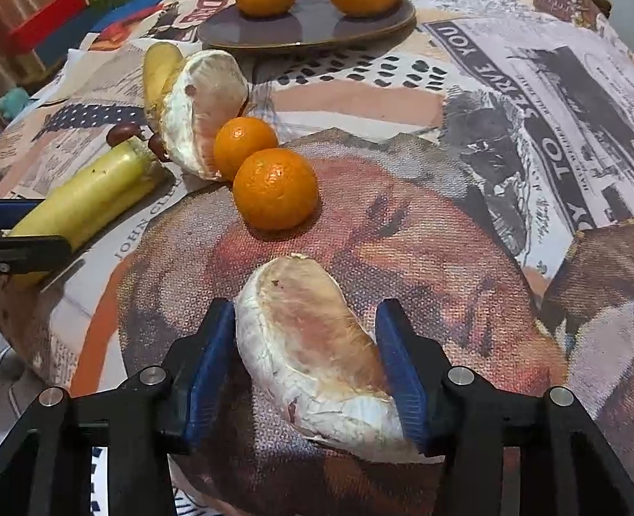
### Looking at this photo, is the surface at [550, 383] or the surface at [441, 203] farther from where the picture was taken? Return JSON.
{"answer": "surface at [441, 203]"}

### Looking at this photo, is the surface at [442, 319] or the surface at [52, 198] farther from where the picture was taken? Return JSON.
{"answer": "surface at [52, 198]"}

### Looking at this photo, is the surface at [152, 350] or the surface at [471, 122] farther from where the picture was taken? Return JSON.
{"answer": "surface at [471, 122]"}

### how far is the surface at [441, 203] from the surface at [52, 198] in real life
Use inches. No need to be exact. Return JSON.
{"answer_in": 8}

